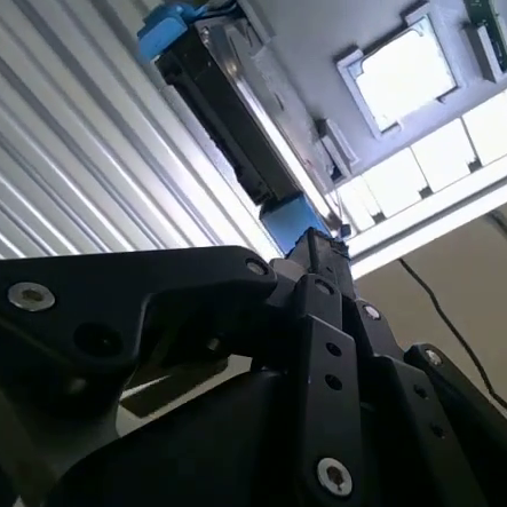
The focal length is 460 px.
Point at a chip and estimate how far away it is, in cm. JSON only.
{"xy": [402, 71], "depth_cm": 27.4}
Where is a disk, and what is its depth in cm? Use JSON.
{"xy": [224, 93], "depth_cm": 15.5}
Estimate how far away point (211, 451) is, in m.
0.069
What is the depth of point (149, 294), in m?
0.085
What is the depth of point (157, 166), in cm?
32.6
